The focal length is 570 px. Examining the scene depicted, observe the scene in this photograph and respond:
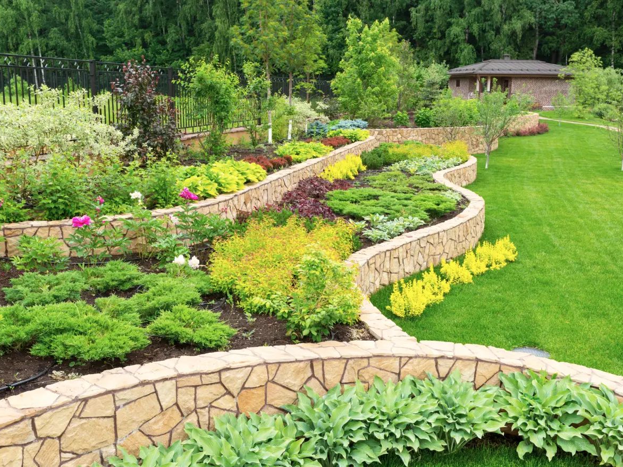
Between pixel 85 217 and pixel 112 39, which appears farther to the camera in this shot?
pixel 112 39

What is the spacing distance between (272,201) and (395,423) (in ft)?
21.8

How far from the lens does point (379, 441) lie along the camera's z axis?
11.8 feet

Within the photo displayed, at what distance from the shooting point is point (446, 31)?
45142mm

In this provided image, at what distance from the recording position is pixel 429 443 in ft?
11.8

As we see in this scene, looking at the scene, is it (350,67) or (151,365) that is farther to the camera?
(350,67)

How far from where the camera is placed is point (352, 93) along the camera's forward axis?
21.3 meters

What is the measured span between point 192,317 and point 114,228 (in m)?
2.06

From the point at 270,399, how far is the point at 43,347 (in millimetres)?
1549

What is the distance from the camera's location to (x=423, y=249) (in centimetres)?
784

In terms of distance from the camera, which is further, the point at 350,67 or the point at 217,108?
the point at 350,67

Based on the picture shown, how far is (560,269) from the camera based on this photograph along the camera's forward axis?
26.1 feet

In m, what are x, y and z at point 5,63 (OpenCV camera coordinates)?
(-4.46, -2.48, 8.18)

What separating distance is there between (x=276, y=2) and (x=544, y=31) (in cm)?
3551

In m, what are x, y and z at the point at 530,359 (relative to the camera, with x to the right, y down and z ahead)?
(1.63, 0.94, 4.31)

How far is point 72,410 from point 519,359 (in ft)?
10.2

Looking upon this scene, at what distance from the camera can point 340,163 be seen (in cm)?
1286

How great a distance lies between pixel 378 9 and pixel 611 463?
45984mm

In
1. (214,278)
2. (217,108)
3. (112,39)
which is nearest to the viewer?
(214,278)

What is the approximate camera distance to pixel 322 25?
43.5 meters

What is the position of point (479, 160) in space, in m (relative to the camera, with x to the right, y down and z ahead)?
(5.60, -2.43, 19.30)

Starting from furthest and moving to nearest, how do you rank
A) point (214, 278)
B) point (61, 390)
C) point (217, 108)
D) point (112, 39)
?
point (112, 39) > point (217, 108) > point (214, 278) > point (61, 390)

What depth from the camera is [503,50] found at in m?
44.7
